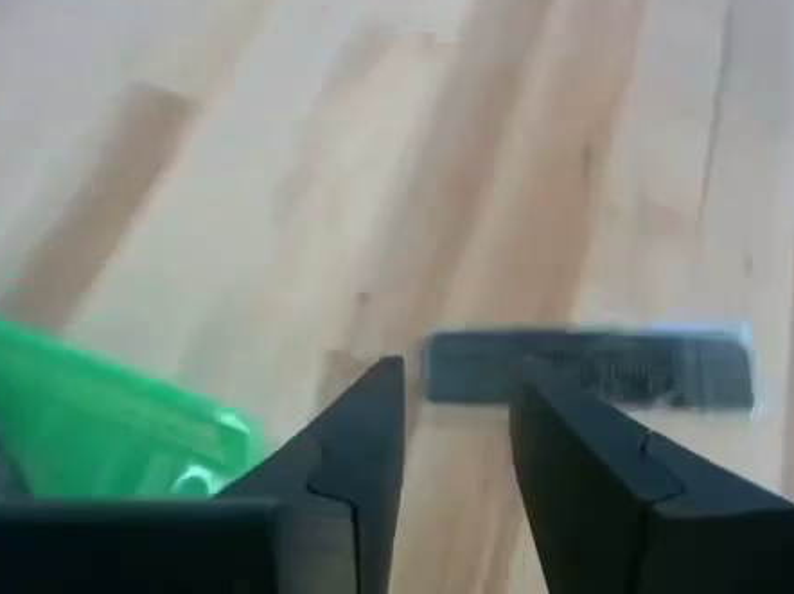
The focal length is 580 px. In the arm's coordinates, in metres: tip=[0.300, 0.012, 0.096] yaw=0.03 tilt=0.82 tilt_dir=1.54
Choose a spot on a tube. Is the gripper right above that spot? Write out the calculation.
Tube: pixel (591, 374)
Where the gripper would land: (420, 469)
Offset right in the picture ≈ 0.067 m
Offset up in the picture ≈ 0.036 m
Picture right, in the arm's axes = (cos(yaw), sin(yaw)) = (cos(0.03), sin(0.03)) = (1.000, 0.030)
Picture up, in the arm's axes = (-sin(yaw), cos(yaw)) = (-0.030, 1.000)
Move = offset right × picture right + offset up × picture up = 0.067 × (1.000, 0.030) + 0.036 × (-0.030, 1.000) = (0.066, 0.038) m
Target = tip + move = (0.300, 0.012) + (0.066, 0.038) = (0.366, 0.050) m
Length of the move = √(0.066² + 0.038²) = 0.076 m
Lined up (within 0.02 m)? 0.076 ≥ 0.02, so no
